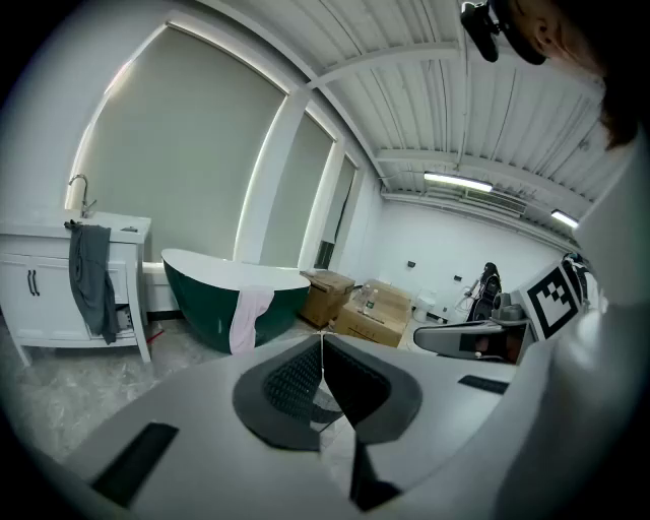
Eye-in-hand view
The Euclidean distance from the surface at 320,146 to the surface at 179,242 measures 7ft.
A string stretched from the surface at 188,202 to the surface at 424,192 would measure 14ft.
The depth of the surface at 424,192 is 10ft.
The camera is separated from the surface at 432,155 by 6ft.
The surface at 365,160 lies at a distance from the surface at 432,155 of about 4ft.
